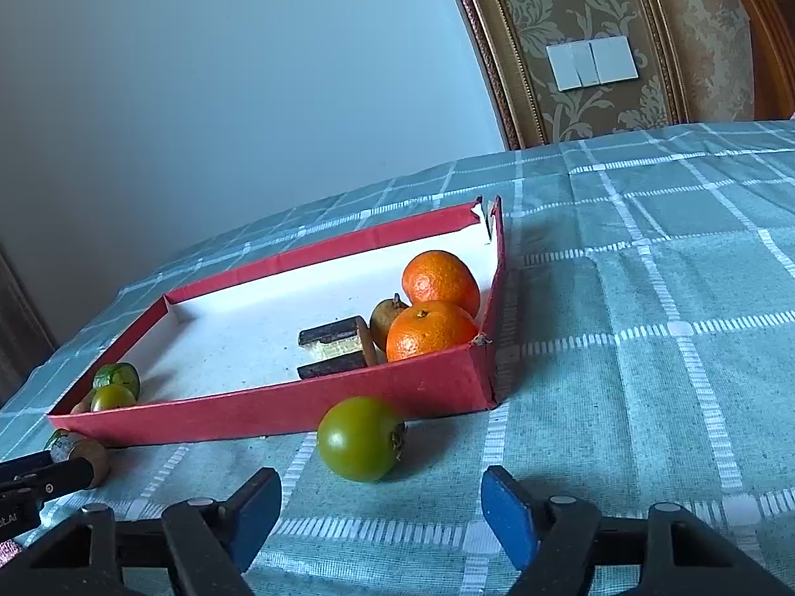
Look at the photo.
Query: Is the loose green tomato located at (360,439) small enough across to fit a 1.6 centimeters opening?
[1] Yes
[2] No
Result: [2] No
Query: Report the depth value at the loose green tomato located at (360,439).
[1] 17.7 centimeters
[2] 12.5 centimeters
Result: [1] 17.7 centimeters
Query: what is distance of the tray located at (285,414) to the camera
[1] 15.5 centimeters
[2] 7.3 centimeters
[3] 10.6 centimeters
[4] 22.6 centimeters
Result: [4] 22.6 centimeters
